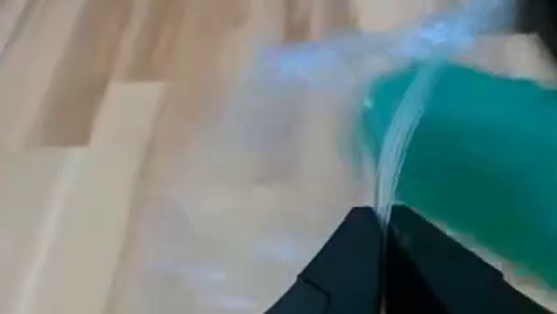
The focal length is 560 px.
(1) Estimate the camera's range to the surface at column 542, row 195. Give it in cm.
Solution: 12.6 cm.
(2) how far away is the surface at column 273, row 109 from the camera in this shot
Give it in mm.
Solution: 356 mm.
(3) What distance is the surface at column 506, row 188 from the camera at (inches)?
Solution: 5.1 in.
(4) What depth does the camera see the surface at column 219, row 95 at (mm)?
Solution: 367 mm.
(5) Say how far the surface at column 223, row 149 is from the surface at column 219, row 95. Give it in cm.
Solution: 4.3 cm.
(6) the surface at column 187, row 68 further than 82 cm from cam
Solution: No.
